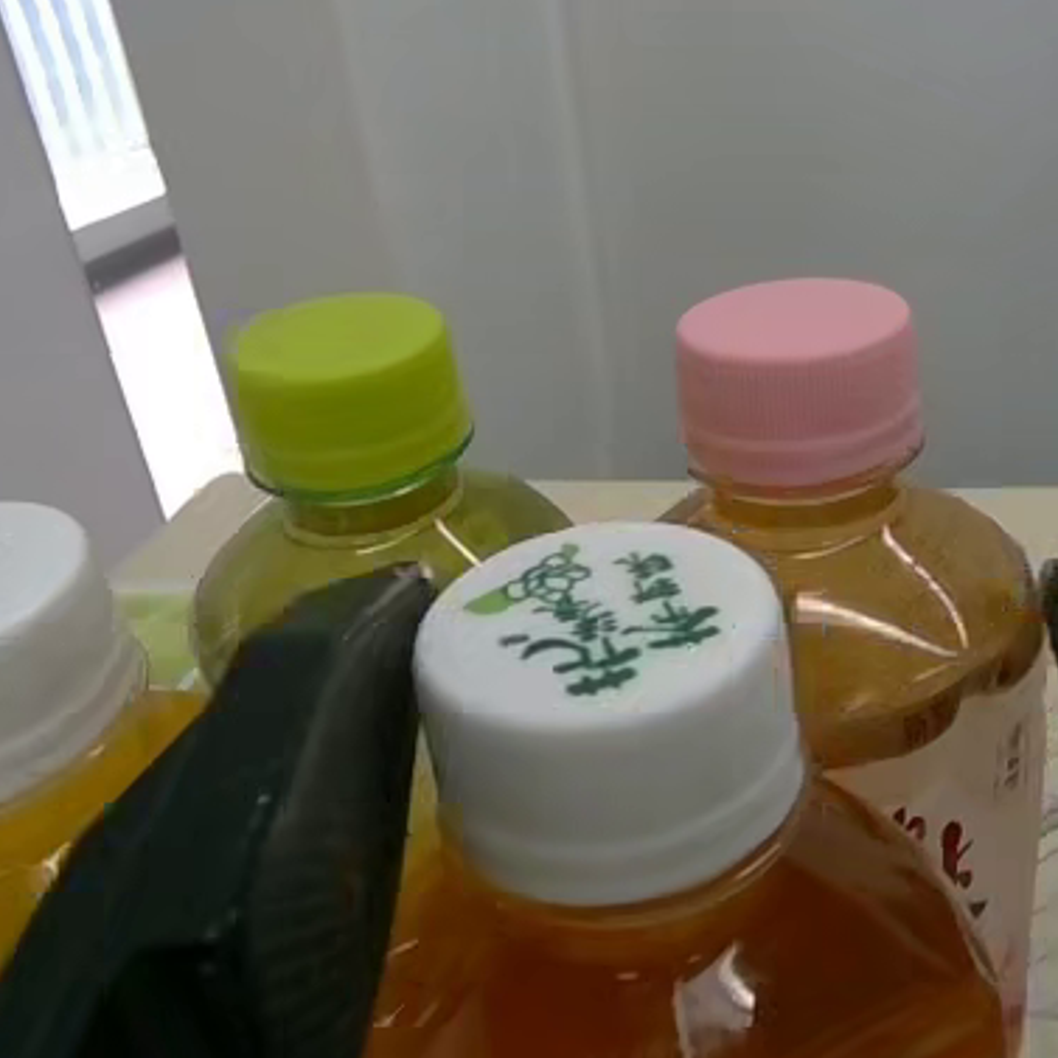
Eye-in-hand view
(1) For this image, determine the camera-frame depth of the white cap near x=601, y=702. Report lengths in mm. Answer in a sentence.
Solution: The white cap near x=601, y=702 has a depth from the camera of 78mm.
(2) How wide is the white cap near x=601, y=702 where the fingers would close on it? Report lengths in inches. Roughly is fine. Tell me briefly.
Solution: The white cap near x=601, y=702 measures 1in across.
